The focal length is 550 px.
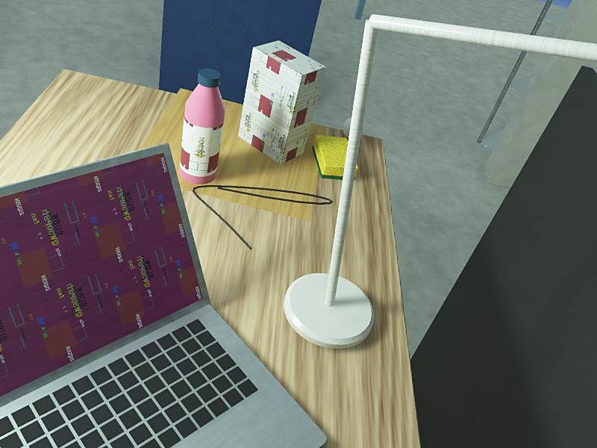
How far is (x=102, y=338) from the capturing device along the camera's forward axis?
22.50 inches

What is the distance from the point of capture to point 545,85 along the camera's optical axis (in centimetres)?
212.4

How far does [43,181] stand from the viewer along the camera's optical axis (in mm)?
524

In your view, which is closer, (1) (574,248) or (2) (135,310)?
(2) (135,310)

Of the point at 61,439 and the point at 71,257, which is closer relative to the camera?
the point at 61,439

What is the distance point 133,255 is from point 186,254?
6.4 centimetres

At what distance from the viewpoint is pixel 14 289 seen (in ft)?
1.682

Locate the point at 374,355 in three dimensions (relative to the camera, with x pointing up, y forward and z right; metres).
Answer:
(-0.159, 0.666, 0.092)

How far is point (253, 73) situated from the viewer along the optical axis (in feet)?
2.882

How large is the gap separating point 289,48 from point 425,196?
4.850ft

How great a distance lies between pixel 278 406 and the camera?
0.574 meters

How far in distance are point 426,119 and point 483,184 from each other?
525 millimetres

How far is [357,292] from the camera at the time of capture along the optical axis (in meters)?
0.715

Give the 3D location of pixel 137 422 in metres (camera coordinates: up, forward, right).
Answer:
(-0.189, 0.528, -0.154)

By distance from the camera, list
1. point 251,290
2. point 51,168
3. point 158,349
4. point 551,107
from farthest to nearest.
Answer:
point 551,107 > point 51,168 > point 251,290 > point 158,349

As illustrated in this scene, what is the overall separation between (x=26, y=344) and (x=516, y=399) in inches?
31.27

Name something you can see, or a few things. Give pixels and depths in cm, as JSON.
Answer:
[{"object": "sponge", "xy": [330, 156], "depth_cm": 92.6}, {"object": "bottle", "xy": [202, 130], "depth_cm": 77.7}, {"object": "box", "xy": [280, 101], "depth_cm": 86.6}]

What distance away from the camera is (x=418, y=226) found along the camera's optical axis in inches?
82.23
